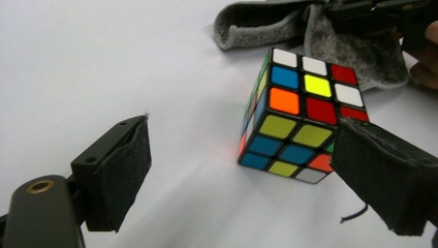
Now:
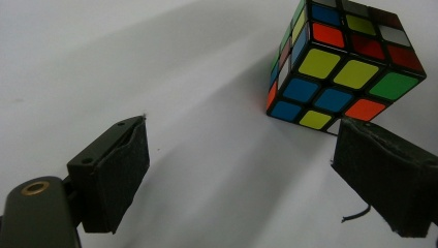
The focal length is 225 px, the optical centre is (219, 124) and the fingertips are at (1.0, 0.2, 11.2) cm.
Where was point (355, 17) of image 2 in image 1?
[314, 76]
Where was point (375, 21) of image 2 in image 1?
[332, 79]
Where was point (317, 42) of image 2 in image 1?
[273, 110]
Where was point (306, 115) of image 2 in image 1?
[274, 164]
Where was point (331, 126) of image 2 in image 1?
[299, 174]
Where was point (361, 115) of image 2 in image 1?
[322, 167]
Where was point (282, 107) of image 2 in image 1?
[251, 158]
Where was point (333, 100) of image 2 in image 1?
[296, 155]
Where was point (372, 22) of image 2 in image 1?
[329, 81]
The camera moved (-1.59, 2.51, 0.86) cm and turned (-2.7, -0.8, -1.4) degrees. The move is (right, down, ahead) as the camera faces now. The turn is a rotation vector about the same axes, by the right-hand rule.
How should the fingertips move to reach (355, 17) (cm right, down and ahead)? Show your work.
Same point in image 1: (314, 76)
Lens distortion: small
With the camera's turn undone = (314, 76) rotated by (2.7, 0.8, 1.4) degrees = (320, 67)
Parallax in y = 67 - 17 = 50 px
Pixels from centre = 67 - 124 = -57 px
Depth = (focal length · move down - pixels from centre · move ahead) / parallax = (225 · 2.51 - (-57) · 0.86) / 50 = (564.75 - (-49.02)) / 50 = 613.77 / 50 = 12.3 cm
Right of the camera ≈ 7.6 cm
Down from the camera ≈ -5.9 cm
From the fingertips = (right, down, depth) - fingertips = (7.6, -5.9, 12.3) - (1.0, 0.2, 11.2) = (6.6, -6.1, 1.1) cm
Between the fingers? no
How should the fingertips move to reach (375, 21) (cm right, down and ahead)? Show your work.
Same point in image 1: (332, 79)
Lens distortion: small
With the camera's turn undone = (332, 79) rotated by (2.7, 0.8, 1.4) degrees = (338, 70)
Parallax in y = 70 - 21 = 49 px
Pixels from centre = 70 - 124 = -54 px
Depth = (focal length · move down - pixels from centre · move ahead) / parallax = (225 · 2.51 - (-54) · 0.86) / 49 = (564.75 - (-46.44)) / 49 = 611.19 / 49 = 12.5 cm
Right of the camera ≈ 8.8 cm
Down from the camera ≈ -5.8 cm
From the fingertips = (right, down, depth) - fingertips = (8.8, -5.8, 12.5) - (1.0, 0.2, 11.2) = (7.8, -6.0, 1.3) cm
Between the fingers? no
